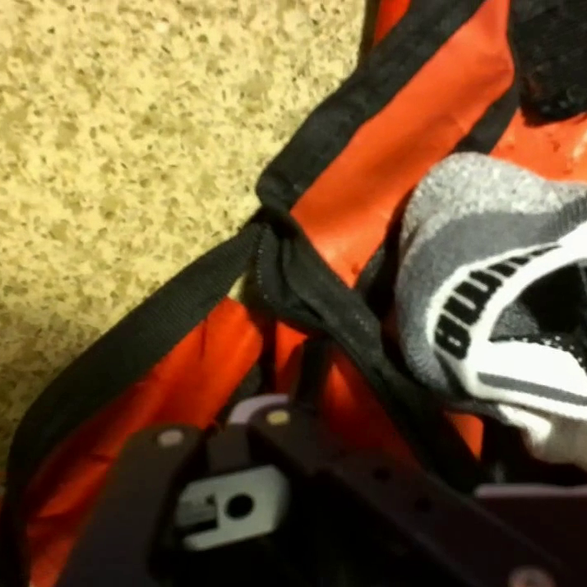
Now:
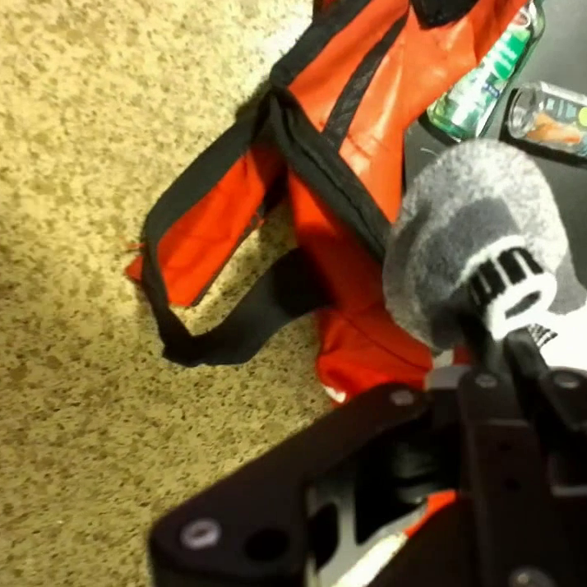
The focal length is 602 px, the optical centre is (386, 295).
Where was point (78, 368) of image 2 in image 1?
out of view
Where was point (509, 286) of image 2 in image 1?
moved
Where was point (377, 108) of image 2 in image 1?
hidden
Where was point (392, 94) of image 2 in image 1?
hidden
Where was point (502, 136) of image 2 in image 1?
out of view
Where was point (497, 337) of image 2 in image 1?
moved
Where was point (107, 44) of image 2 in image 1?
[24, 145]
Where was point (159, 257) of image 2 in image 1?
[26, 503]
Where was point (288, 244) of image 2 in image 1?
hidden
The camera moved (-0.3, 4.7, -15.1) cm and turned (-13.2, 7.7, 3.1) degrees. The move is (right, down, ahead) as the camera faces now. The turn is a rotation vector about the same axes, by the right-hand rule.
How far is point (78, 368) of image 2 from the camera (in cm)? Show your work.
Same point in image 1: out of view, so can't triangulate
Depth by eye ≈ 34.4 cm
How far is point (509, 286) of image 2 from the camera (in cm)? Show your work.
Same point in image 1: it moved, so can't triangulate
Depth by eye ≈ 14.5 cm
